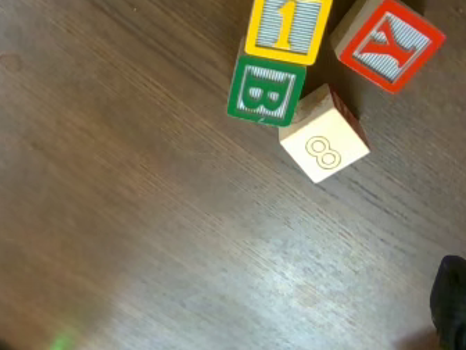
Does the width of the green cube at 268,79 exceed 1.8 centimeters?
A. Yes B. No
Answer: A. Yes
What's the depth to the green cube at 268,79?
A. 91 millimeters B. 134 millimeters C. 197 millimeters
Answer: C. 197 millimeters
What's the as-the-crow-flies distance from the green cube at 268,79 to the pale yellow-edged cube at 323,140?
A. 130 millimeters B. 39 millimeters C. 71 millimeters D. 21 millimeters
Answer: B. 39 millimeters
